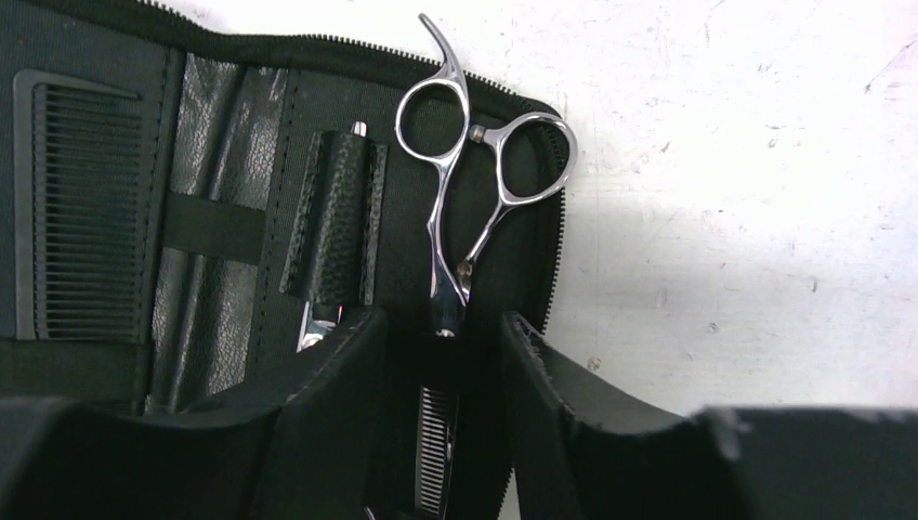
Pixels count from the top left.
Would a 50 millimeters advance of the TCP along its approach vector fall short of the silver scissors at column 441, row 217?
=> nope
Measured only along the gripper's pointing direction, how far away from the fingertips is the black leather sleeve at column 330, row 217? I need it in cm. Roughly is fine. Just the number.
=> 2
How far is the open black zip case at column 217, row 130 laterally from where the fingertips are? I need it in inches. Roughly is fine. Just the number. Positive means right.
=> -3
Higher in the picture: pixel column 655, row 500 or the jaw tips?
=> the jaw tips
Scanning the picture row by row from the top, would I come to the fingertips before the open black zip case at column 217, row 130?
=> nope
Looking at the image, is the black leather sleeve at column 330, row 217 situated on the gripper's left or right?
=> left
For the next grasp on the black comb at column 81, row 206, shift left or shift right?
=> left
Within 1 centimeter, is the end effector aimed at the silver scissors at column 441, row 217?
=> nope
